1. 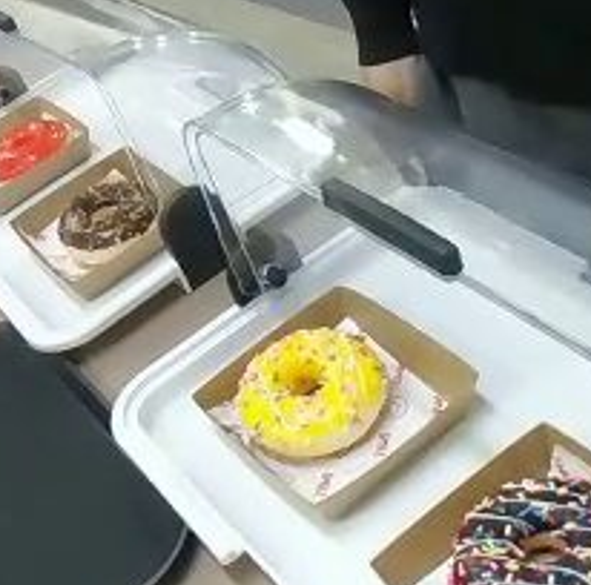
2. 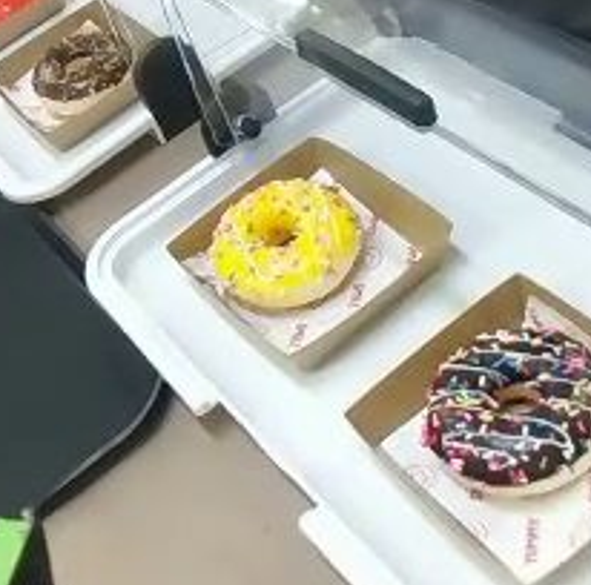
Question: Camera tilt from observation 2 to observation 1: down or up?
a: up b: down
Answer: a

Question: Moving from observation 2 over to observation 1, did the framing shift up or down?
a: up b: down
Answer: a

